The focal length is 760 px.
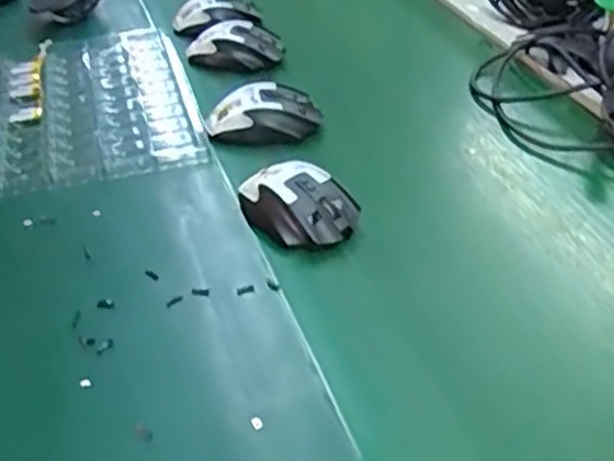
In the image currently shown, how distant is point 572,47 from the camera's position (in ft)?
2.88

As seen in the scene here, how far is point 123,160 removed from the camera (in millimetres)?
726

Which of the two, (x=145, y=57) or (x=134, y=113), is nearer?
(x=134, y=113)

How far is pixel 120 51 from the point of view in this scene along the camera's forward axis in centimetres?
90.0

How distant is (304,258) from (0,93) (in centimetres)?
41.0

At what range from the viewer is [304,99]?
772 millimetres

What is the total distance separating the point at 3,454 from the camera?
0.47 meters

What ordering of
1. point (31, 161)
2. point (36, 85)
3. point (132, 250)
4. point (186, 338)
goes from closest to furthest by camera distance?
point (186, 338)
point (132, 250)
point (31, 161)
point (36, 85)

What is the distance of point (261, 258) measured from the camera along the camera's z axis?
604 millimetres

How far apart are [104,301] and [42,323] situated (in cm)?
4.7

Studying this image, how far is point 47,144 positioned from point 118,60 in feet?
0.63

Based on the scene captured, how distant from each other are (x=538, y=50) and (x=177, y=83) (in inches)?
17.06

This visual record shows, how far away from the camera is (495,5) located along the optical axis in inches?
39.01

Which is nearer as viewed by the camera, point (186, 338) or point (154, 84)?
point (186, 338)

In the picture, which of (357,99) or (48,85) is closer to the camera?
(48,85)

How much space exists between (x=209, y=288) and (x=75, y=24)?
57.3cm

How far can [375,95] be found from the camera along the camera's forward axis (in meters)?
0.94

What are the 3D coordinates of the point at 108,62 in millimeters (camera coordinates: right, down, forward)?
(-232, -196, 873)

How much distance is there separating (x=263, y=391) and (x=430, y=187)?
0.31m

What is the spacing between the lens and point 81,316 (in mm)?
563

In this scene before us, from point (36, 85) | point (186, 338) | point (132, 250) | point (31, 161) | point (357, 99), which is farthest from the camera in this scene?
point (357, 99)

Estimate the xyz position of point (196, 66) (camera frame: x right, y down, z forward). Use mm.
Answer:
(-134, -198, 906)

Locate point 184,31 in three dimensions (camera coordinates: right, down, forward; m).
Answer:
(-0.157, -0.257, 0.962)
